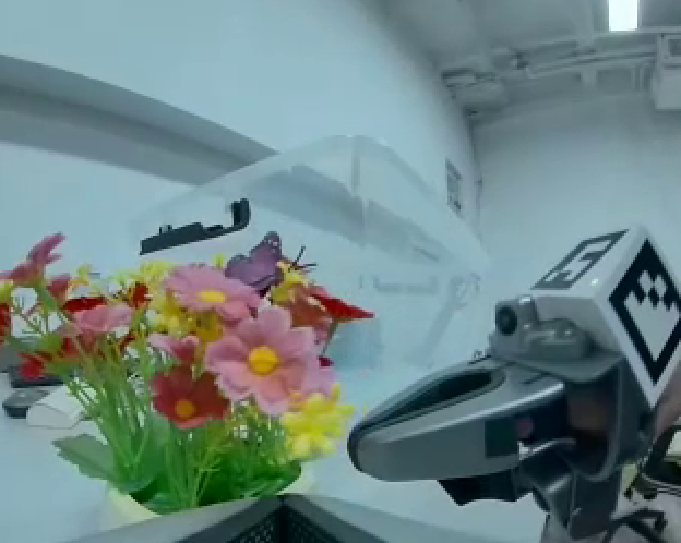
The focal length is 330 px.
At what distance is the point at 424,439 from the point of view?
13.2cm

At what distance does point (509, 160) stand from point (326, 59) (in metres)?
2.453

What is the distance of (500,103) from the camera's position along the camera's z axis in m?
3.133

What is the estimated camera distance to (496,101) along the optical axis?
3102 mm

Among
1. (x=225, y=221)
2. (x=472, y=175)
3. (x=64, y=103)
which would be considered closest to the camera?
(x=225, y=221)

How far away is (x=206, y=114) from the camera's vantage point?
3.088ft

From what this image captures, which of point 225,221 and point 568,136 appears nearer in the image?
point 225,221

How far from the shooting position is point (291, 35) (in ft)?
4.233

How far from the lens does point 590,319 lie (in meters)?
0.144

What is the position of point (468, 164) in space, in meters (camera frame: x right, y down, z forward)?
(1.251, -1.063, 3.235)

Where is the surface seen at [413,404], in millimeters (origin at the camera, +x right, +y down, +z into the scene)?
(43, 73, 175)

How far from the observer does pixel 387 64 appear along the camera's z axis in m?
1.992

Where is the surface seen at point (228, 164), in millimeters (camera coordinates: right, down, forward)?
(-405, -410, 1188)

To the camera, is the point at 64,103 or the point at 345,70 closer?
the point at 64,103

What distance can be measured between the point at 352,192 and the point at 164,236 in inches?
7.99

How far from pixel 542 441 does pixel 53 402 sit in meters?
0.503

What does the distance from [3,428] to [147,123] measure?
958 mm

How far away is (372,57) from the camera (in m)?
1.842

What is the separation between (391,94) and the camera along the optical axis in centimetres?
199.1

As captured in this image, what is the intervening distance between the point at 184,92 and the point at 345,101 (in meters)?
0.881

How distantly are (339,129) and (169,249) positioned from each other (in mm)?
1349

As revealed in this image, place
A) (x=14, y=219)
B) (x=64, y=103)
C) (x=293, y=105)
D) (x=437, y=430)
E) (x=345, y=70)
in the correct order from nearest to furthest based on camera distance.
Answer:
1. (x=437, y=430)
2. (x=14, y=219)
3. (x=64, y=103)
4. (x=293, y=105)
5. (x=345, y=70)
